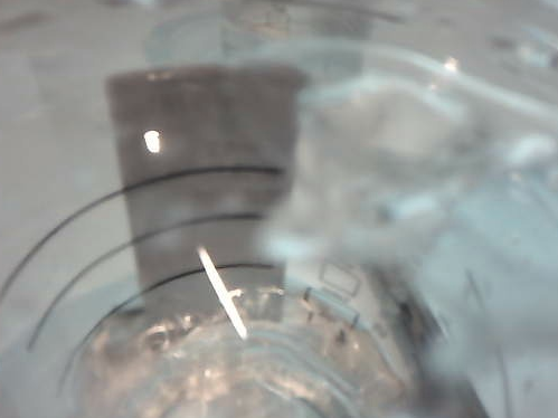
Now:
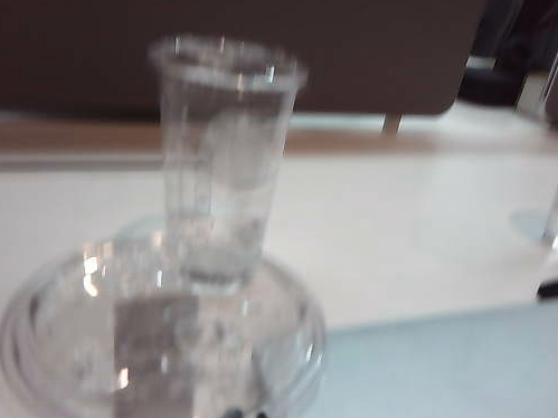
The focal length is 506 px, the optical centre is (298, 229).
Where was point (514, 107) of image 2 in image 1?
out of view
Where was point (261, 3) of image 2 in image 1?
out of view
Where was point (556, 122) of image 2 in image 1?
out of view
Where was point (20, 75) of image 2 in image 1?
out of view
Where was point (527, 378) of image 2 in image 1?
out of view
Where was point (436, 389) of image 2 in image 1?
out of view
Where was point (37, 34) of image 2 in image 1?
out of view
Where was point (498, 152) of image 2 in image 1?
out of view
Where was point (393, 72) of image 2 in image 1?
out of view
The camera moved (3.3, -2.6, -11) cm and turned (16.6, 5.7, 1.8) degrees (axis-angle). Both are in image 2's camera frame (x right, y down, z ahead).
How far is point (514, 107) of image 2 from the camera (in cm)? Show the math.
Match in image 1: out of view, so can't triangulate
Estimated depth ≈ 106.1 cm
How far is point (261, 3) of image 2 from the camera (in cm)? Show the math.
Match in image 1: out of view, so can't triangulate
Estimated depth ≈ 60.7 cm
